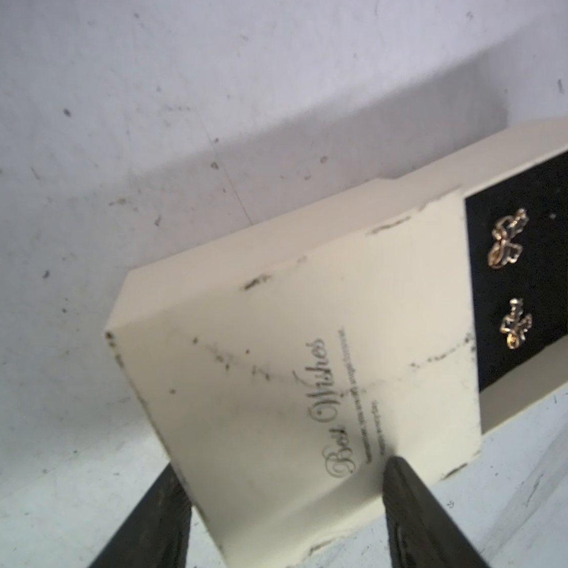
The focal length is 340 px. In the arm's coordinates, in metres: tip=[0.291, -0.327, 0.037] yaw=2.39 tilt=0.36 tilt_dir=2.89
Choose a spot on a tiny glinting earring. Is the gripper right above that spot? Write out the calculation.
Tiny glinting earring: at (505, 253)
Where the gripper would land: (273, 470)
Gap right in the image ≈ 0.074 m
Gap up in the image ≈ 0.051 m
Image right, in the arm's axes = (cos(yaw), sin(yaw)) = (cos(2.39), sin(2.39)) = (-0.731, 0.683)
Image up, in the arm's axes = (-sin(yaw), cos(yaw)) = (-0.683, -0.731)
Move = gap right × image right + gap up × image up = 0.074 × (-0.731, 0.683) + 0.051 × (-0.683, -0.731) = (-0.089, 0.013) m
Target = tip + move = (0.291, -0.327) + (-0.089, 0.013) = (0.202, -0.314) m
Distance to move = √((-0.089)² + 0.013²) = 0.090 m
Lined up (within 0.02 m)? 0.090 ≥ 0.02, so no
